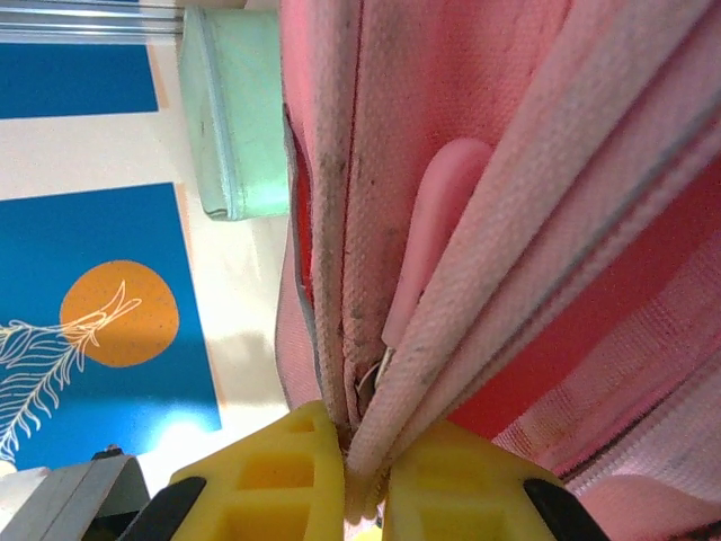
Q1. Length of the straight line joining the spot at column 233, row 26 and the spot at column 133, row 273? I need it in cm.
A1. 39.9

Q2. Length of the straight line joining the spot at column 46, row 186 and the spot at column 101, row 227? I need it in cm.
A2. 8.7

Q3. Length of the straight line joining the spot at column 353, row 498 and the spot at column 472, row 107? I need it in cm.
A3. 6.8

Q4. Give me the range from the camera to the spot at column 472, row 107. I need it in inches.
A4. 2.7

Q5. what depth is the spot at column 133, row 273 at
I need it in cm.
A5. 67.1

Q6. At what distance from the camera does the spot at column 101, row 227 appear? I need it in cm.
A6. 65.0

